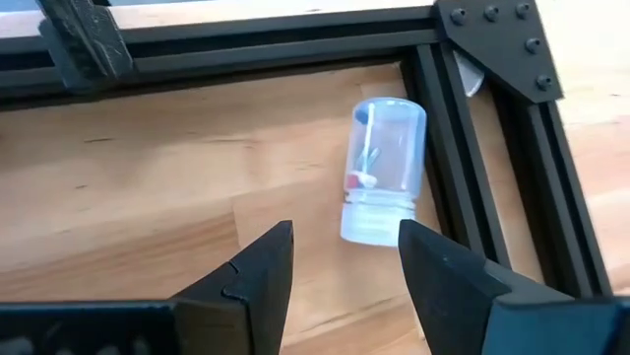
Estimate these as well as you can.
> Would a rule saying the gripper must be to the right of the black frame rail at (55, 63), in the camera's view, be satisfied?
yes
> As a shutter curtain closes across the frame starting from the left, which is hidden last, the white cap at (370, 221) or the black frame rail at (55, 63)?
the white cap
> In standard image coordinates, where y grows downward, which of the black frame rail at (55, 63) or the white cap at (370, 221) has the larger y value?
the white cap
